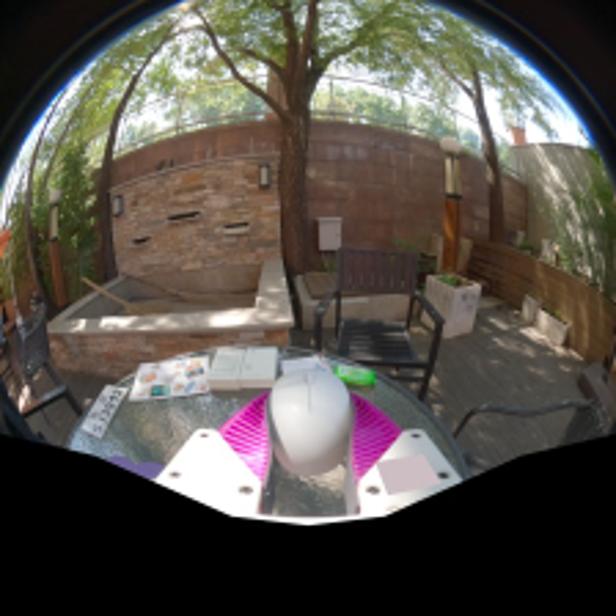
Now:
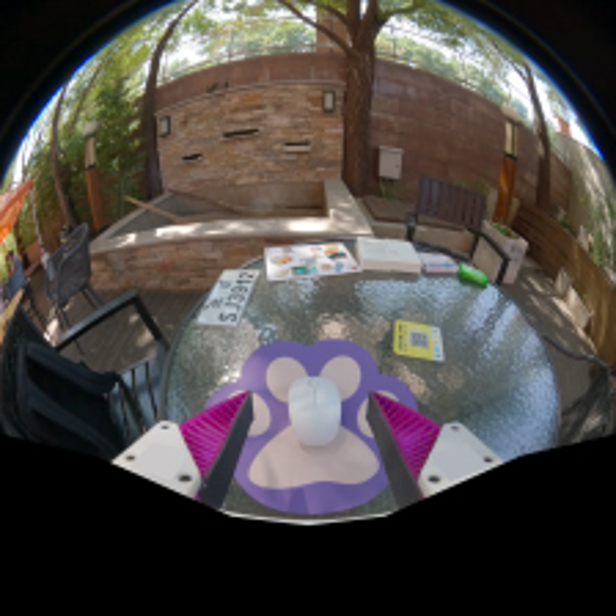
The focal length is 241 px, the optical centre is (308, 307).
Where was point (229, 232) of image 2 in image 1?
[158, 328]
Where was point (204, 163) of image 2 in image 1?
[152, 248]
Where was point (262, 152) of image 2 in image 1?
[204, 236]
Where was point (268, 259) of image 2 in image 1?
[137, 377]
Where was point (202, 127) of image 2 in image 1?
[149, 210]
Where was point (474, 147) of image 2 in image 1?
[417, 197]
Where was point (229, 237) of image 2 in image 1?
[158, 333]
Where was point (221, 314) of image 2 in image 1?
[94, 425]
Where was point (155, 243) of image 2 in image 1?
[99, 333]
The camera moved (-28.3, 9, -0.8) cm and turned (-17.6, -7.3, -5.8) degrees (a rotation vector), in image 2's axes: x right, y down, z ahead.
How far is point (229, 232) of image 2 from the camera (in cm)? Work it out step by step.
Same point in image 1: (158, 328)
Lens distortion: too large to triangulate
Estimated depth ≈ 139.7 cm
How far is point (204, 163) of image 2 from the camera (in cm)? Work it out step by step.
Same point in image 1: (152, 248)
Lens distortion: too large to triangulate
Estimated depth ≈ 264.7 cm
